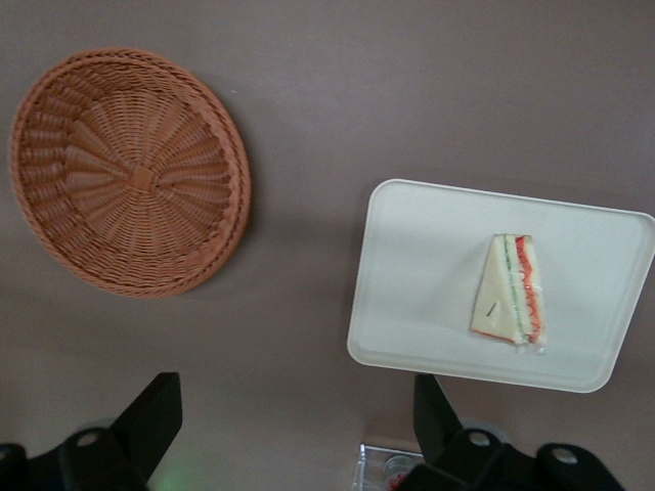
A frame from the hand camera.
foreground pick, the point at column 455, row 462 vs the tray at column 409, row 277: the point at column 455, row 462
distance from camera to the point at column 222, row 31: 0.47 m
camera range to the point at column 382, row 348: 0.57 m
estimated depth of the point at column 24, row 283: 0.57 m
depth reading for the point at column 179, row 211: 0.52 m
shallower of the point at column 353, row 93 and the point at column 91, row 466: the point at column 91, row 466
